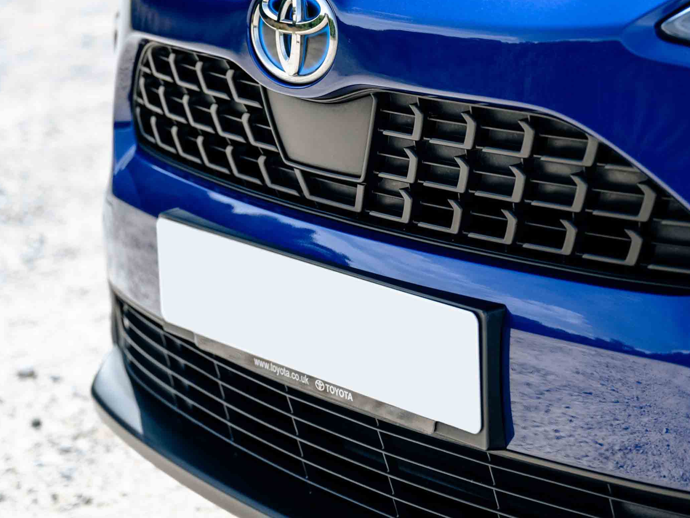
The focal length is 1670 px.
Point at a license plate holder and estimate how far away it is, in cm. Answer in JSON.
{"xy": [338, 329], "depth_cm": 164.2}
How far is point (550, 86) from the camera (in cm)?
146.9
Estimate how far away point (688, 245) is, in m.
1.456
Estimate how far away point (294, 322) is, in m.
1.678
